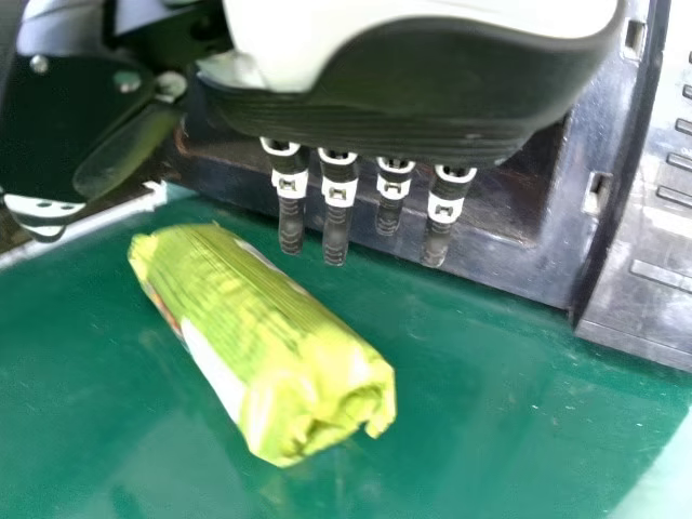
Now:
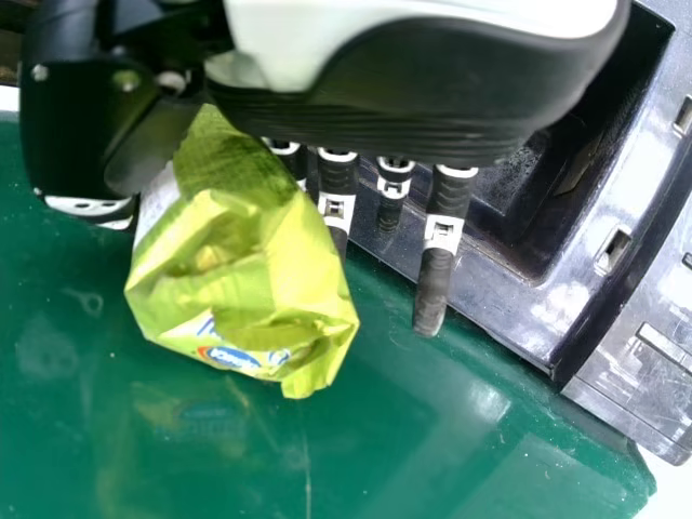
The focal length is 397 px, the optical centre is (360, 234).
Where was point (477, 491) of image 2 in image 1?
[483, 448]
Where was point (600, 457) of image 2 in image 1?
[622, 386]
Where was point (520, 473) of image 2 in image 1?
[528, 423]
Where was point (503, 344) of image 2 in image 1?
[522, 298]
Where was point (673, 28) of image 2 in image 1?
out of view
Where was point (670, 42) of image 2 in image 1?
out of view
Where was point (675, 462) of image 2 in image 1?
out of view
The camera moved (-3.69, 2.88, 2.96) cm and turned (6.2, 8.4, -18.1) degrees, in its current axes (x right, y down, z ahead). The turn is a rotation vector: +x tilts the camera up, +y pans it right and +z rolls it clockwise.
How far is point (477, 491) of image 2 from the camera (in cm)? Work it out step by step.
In image 1: (483, 448)
Lens distortion: too large to triangulate
Depth by eye ≈ 10.1 cm
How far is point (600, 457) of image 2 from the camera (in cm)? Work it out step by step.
In image 1: (622, 386)
Lens distortion: too large to triangulate
Depth by eye ≈ 15.3 cm
